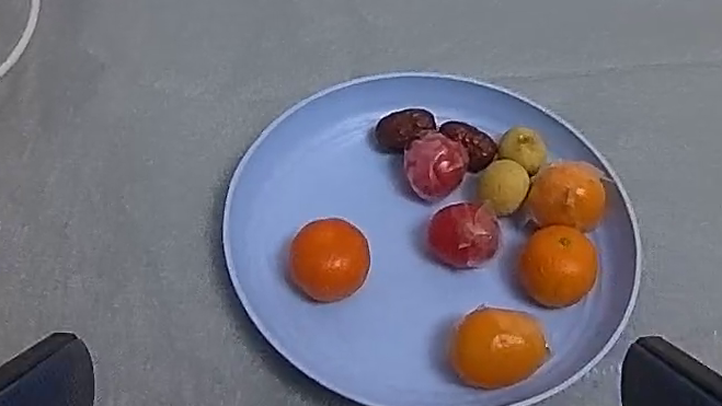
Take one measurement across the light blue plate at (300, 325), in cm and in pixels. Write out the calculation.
True size: about 19.7 cm
Opposite edges: (228, 189), (634, 304)
Size in the image = sqrt((634 - 228)^2 + (304 - 189)^2) = 422 px
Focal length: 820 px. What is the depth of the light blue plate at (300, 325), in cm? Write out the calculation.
Depth = focal length * true size / size in the image = 820 * 19.7 / 422 = 38.3 cm
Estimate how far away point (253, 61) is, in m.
0.472
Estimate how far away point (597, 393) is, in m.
0.348
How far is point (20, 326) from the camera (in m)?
0.277
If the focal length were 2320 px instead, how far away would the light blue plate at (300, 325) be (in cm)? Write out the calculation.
Depth = focal length * true size / size in the image = 2320 * 19.7 / 422 = 108.3 cm
